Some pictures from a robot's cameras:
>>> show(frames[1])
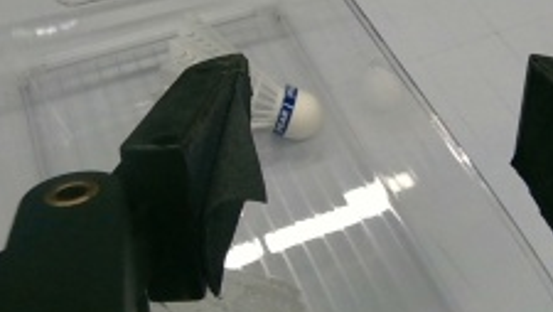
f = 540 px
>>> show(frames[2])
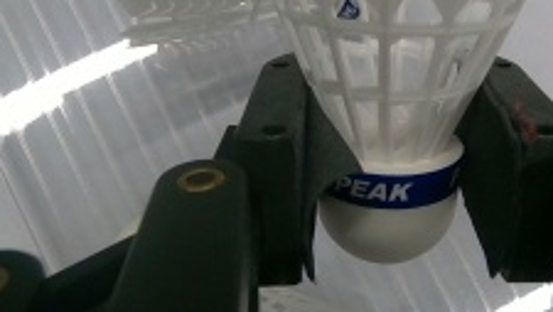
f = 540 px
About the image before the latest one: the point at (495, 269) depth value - 19.4 cm
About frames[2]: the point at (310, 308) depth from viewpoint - 16.8 cm
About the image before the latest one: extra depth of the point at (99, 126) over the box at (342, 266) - 4.7 cm
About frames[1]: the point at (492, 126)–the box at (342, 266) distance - 12.1 cm
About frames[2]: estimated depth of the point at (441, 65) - 7.6 cm
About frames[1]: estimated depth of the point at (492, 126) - 29.0 cm
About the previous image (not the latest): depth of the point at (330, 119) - 29.5 cm
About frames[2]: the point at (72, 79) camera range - 17.8 cm
